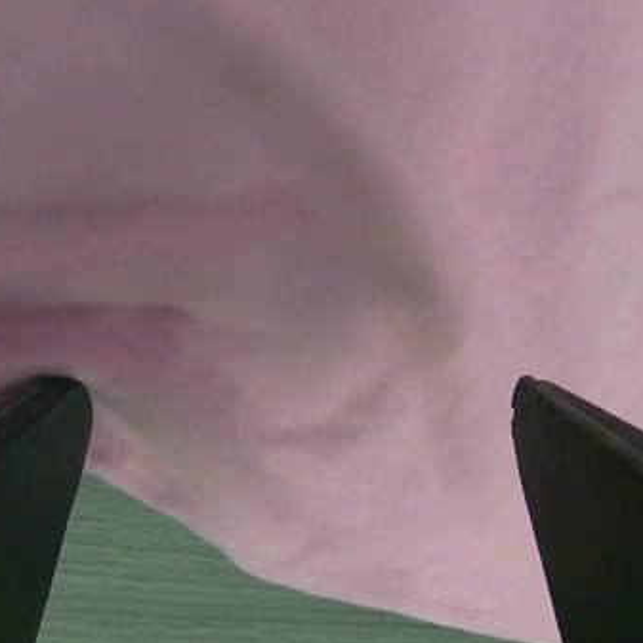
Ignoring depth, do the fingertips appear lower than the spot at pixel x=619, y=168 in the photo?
yes

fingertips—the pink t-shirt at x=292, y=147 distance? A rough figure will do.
2 in

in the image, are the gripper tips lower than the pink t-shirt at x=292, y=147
yes

